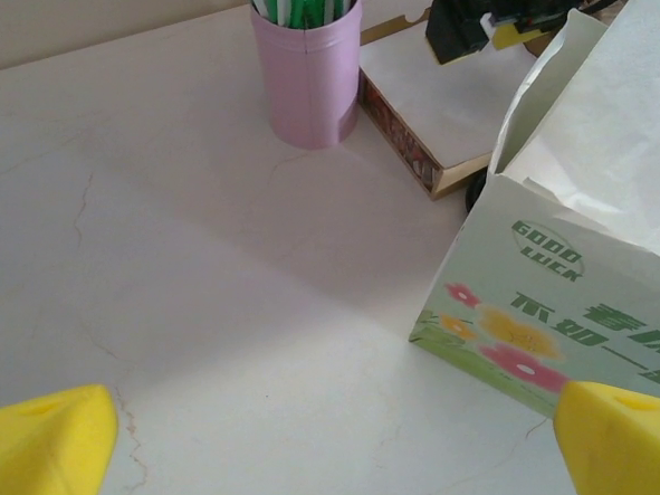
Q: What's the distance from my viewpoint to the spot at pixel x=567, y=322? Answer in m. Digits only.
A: 0.215
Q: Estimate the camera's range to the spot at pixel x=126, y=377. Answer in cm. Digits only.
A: 38.9
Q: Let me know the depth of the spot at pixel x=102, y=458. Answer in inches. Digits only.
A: 3.6
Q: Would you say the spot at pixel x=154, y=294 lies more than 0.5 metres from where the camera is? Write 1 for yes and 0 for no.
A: 0
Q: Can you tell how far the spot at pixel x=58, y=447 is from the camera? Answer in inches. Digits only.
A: 3.0
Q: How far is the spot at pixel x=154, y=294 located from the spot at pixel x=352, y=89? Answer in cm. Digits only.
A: 28.8
